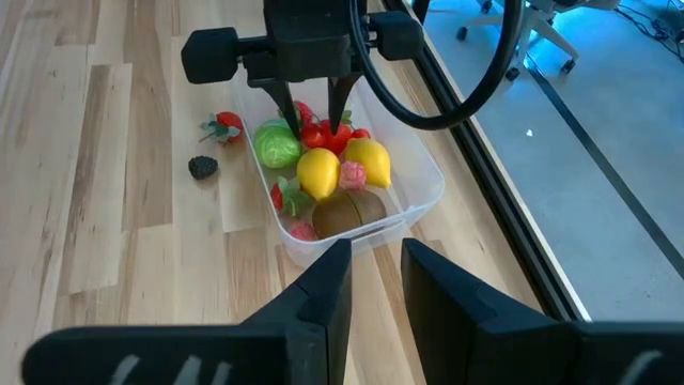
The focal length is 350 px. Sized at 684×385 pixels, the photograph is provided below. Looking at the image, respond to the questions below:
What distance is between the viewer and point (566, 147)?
5.339 feet

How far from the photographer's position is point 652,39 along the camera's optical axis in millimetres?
2216

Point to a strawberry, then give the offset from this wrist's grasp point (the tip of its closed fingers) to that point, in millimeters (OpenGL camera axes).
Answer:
(222, 127), offset (-137, 87, -243)

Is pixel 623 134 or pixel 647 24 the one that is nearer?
pixel 623 134

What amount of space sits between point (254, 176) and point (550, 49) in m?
2.264

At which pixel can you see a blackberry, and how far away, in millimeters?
[204, 165], 337 millimeters

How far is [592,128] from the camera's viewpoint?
1.716 metres

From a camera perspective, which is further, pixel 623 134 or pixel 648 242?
pixel 623 134

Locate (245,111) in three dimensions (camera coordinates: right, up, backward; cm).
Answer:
(-11.8, 9.5, -39.9)

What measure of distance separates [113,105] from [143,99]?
0.031 m

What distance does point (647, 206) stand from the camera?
4.941ft

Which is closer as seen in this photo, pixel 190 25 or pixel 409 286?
pixel 409 286

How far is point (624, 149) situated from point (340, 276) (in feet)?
6.904

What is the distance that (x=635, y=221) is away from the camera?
4.769 feet

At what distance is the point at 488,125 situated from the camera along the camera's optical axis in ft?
5.367

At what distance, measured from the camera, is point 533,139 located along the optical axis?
5.329ft

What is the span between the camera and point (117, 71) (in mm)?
406

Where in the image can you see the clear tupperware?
(424, 178)

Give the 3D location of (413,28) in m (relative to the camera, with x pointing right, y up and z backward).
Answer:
(0.047, 0.120, -0.250)

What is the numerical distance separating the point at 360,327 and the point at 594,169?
172.2cm
